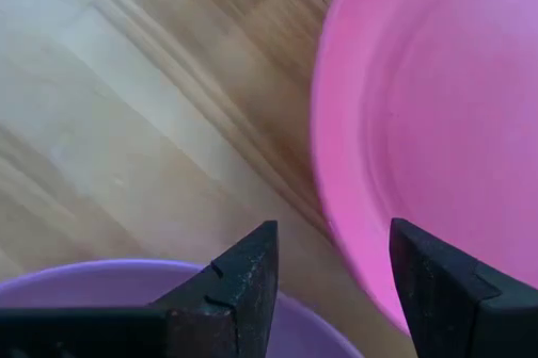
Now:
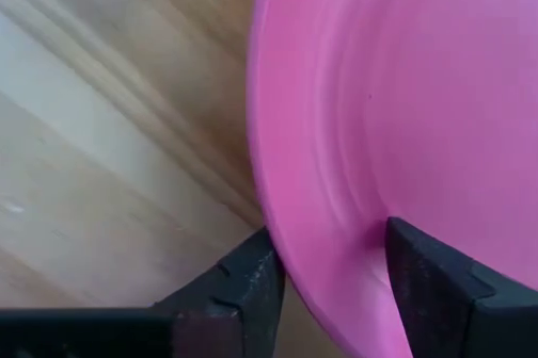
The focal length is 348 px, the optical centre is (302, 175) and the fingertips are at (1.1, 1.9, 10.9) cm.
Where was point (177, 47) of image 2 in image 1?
[250, 69]
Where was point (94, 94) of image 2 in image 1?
[182, 97]
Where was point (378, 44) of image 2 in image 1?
[400, 76]
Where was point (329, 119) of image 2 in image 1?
[362, 130]
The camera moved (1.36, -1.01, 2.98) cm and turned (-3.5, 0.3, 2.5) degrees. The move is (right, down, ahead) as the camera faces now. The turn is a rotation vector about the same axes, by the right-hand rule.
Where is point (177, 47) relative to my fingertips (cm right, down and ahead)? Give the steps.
Same point in image 1: (250, 69)
Lens distortion: small
Corrected for the turn = (250, 69) rotated by (3.5, -0.3, -2.5) degrees = (242, 48)
Shift in x = 242 - 177 = 65 px
Pixels from centre = 242 - 302 = -60 px
Depth = (focal length × move right - pixels from centre × move ahead) / shift = (348 × 1.36 - (-60) × 2.98) / 65 = (473.28 - (-178.8)) / 65 = 652.08 / 65 = 10.0 cm
Right of the camera = (x - centre x) × depth / focal length = (177 - 302) × 10.0 / 348 = -3.6 cm
Down from the camera = (y - centre y) × depth / focal length = (47 - 175) × 10.0 / 348 = -3.7 cm
From the fingertips = (right, down, depth) - fingertips = (-3.6, -3.7, 10.0) - (1.1, 1.9, 10.9) = (-4.7, -5.6, -0.9) cm
Between the fingers? no
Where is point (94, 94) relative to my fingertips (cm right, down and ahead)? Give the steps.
Same point in image 1: (182, 97)
Lens distortion: small
Corrected for the turn = (182, 97) rotated by (3.5, -0.3, -2.5) degrees = (174, 80)
Shift in x = 174 - 94 = 80 px
Pixels from centre = 174 - 302 = -128 px
Depth = (focal length × move right - pixels from centre × move ahead) / shift = (348 × 1.36 - (-128) × 2.98) / 80 = (473.28 - (-381.44)) / 80 = 854.72 / 80 = 10.7 cm
Right of the camera = (x - centre x) × depth / focal length = (94 - 302) × 10.7 / 348 = -6.4 cm
Down from the camera = (y - centre y) × depth / focal length = (94 - 175) × 10.7 / 348 = -2.5 cm
From the fingertips = (right, down, depth) - fingertips = (-6.4, -2.5, 10.7) - (1.1, 1.9, 10.9) = (-7.5, -4.4, -0.2) cm
Between the fingers? no
